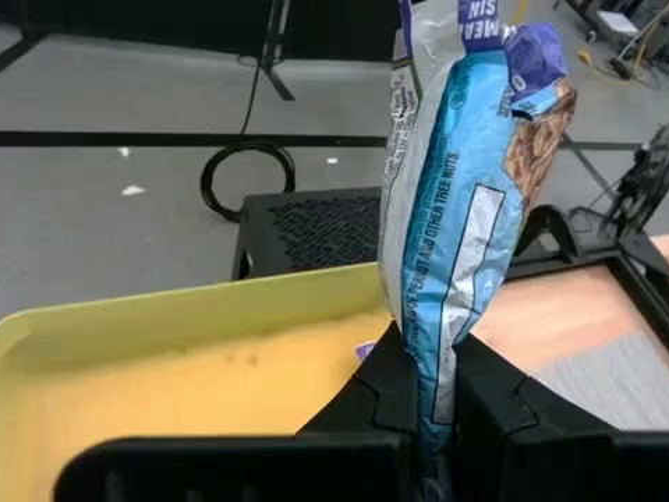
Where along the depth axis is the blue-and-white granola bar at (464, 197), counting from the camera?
7.0 cm

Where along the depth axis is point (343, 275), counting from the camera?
30.7 cm

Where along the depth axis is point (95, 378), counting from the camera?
28.8 cm

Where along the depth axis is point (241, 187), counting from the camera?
150.5 cm

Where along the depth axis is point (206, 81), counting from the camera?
183.3 cm

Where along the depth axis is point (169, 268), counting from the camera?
128.2 cm

